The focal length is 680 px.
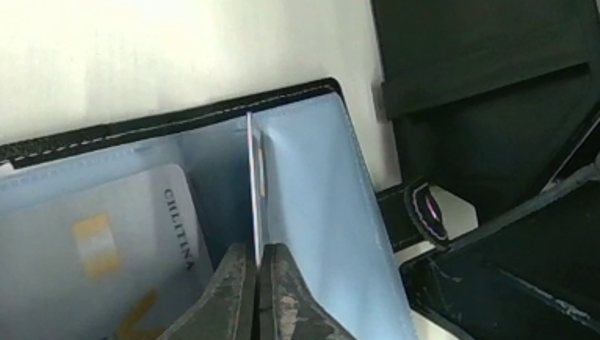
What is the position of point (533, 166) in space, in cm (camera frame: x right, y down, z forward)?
(7.5, -0.1, 22.2)

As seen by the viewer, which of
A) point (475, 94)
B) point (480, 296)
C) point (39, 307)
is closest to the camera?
point (39, 307)

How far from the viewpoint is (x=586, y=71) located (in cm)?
20.5

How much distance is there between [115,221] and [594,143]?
0.511 feet

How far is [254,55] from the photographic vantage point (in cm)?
19.8

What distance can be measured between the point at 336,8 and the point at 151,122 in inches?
4.16

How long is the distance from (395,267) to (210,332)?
11.5 cm

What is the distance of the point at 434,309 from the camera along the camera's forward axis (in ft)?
0.70

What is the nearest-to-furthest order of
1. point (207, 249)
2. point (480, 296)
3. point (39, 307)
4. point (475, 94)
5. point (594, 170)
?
1. point (39, 307)
2. point (207, 249)
3. point (594, 170)
4. point (480, 296)
5. point (475, 94)

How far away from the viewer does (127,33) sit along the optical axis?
0.16 m

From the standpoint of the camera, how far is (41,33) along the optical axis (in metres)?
0.14

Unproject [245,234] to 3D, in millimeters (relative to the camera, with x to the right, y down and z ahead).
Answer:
(-13, 15, 159)

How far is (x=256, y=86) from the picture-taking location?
19.6 centimetres

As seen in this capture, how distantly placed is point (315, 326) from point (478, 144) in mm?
151

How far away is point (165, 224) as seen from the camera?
140 millimetres

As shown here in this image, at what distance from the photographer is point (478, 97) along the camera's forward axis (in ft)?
0.75

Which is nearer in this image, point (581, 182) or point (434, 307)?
point (581, 182)

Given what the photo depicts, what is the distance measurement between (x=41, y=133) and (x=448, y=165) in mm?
148

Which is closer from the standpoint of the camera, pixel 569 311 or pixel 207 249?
pixel 207 249

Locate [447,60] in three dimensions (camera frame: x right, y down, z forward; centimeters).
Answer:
(5.0, -3.8, 23.5)

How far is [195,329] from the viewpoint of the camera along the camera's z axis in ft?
0.31
